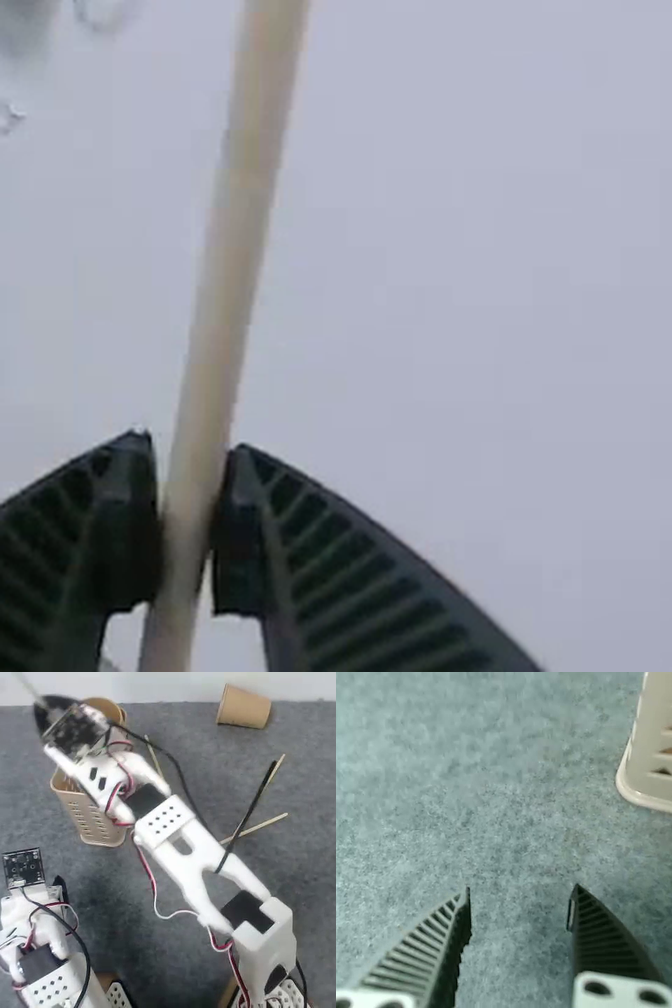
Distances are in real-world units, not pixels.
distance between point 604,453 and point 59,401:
241mm
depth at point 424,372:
406mm
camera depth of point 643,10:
367mm
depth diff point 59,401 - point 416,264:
86mm
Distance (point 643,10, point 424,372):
143mm
